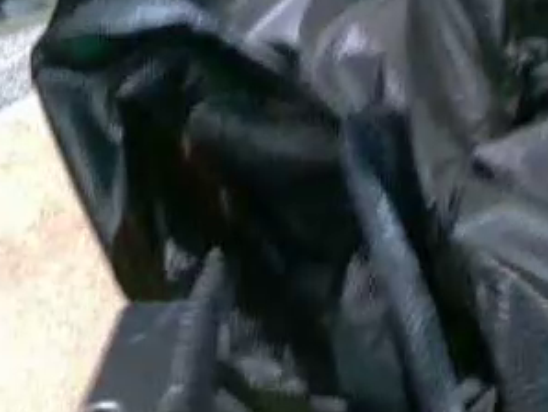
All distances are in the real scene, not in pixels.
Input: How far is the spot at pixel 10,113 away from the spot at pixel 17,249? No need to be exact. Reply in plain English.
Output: The segment joining the spot at pixel 10,113 and the spot at pixel 17,249 has a length of 168 mm.
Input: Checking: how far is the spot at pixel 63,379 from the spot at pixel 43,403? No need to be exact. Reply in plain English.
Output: The Euclidean distance from the spot at pixel 63,379 to the spot at pixel 43,403 measures 24 mm.
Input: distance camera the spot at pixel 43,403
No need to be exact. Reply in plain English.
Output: Looking through the camera, the spot at pixel 43,403 is about 497 mm away.
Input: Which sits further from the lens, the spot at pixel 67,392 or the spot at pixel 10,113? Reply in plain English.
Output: Between the spot at pixel 10,113 and the spot at pixel 67,392, the more distant from the lens is the spot at pixel 10,113.
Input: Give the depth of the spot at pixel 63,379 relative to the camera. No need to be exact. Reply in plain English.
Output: In this image, the depth of the spot at pixel 63,379 is roughly 516 mm.
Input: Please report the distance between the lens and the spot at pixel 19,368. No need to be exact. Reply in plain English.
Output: The range from the camera to the spot at pixel 19,368 is 509 mm.
